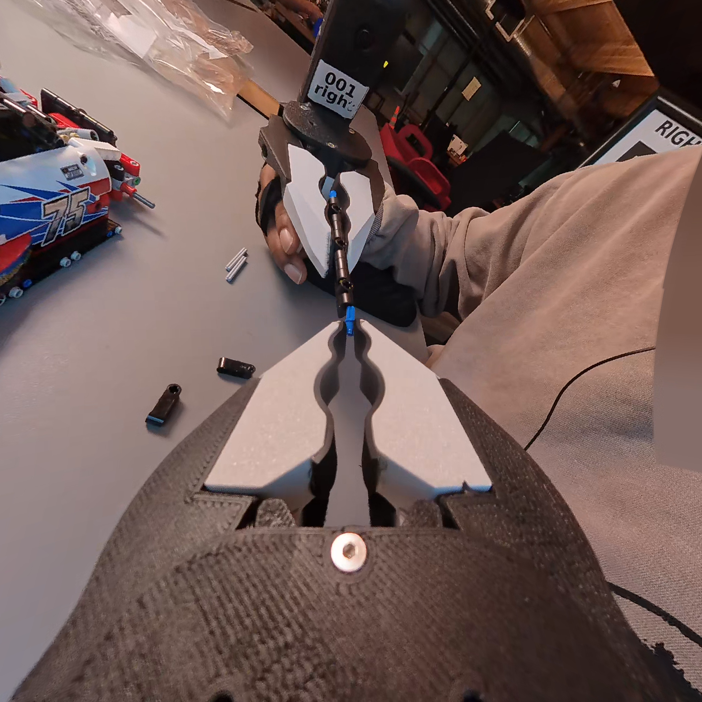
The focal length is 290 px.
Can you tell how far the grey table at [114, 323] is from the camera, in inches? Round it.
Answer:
approximately 7 inches
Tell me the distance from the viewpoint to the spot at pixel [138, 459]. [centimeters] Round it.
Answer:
approximately 14 centimeters
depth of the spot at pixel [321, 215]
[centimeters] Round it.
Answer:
approximately 18 centimeters
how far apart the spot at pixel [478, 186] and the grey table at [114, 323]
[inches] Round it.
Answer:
approximately 52 inches
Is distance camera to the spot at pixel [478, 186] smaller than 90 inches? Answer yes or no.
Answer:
yes
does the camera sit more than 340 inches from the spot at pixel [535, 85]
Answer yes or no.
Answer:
no
